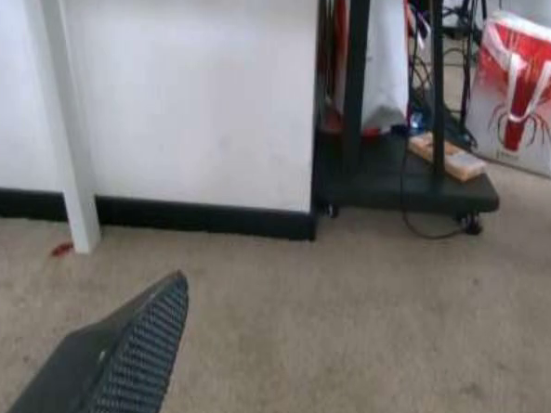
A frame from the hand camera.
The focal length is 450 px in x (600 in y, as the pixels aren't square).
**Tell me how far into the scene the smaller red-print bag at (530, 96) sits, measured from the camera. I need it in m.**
Approximately 1.159 meters.

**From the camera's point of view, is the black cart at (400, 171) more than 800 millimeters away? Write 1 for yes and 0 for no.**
1

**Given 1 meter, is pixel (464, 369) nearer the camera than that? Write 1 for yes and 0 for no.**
1

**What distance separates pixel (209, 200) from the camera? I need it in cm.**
Approximately 94.6 centimeters.

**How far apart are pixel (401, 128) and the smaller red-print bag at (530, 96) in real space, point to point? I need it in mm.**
Approximately 367 millimeters.

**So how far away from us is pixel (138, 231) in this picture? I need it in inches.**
Approximately 38.2 inches.

